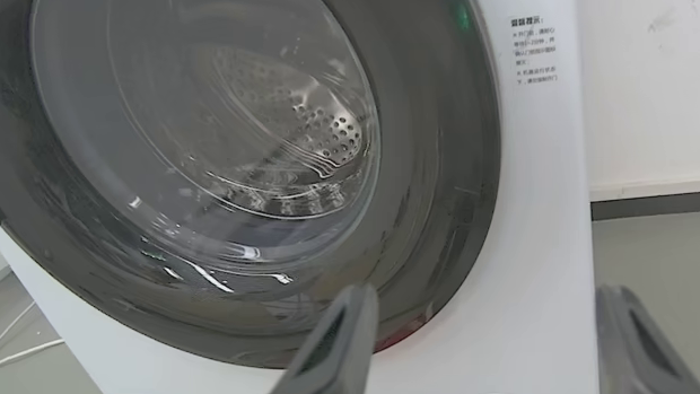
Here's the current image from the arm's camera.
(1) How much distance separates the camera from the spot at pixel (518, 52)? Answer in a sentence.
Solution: The estimated depth of the spot at pixel (518, 52) from the camera is 40.2 cm.
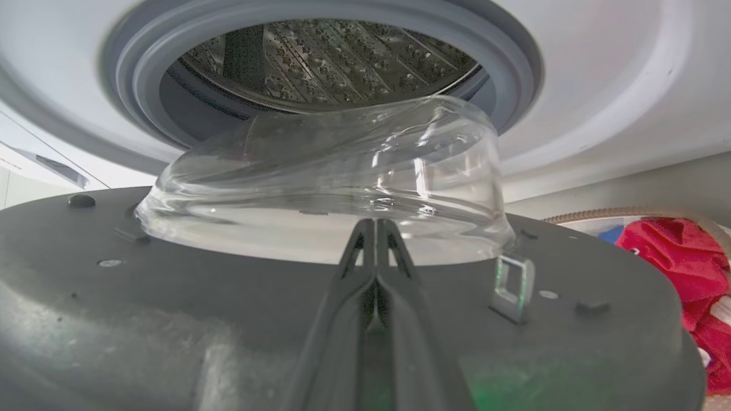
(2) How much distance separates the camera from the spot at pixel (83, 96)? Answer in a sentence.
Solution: The estimated depth of the spot at pixel (83, 96) from the camera is 23.3 cm.
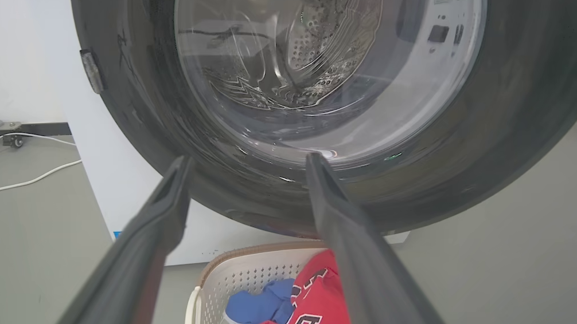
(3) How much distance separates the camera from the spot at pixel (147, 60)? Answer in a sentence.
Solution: The estimated depth of the spot at pixel (147, 60) from the camera is 30.4 cm.
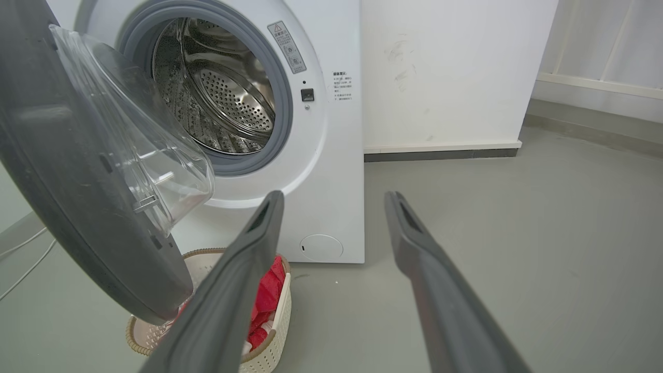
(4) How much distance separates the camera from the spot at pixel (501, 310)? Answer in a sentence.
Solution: The estimated depth of the spot at pixel (501, 310) from the camera is 59.2 cm.
